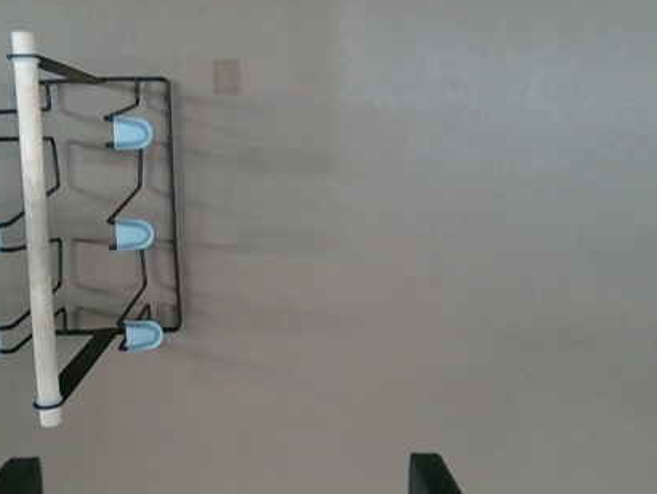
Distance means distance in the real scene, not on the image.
<question>Checking: how far is point <377, 287> from point <45, 369>? A rough figure will do.</question>
<answer>About 30 cm</answer>
<question>Depth of point <487, 276> from the viewer? A rough figure will do.</question>
<answer>About 59 cm</answer>
<question>please estimate depth for point <45, 369>
A rough figure will do.</question>
<answer>About 38 cm</answer>
<question>How far is point <161, 90> from me, looking through this camera? A rough figure will do.</question>
<answer>About 53 cm</answer>
<question>Range to point <654, 438>? A rough figure will do.</question>
<answer>About 63 cm</answer>
<question>Point <454, 39> and point <487, 276>: distance? A rough figure will do.</question>
<answer>About 22 cm</answer>
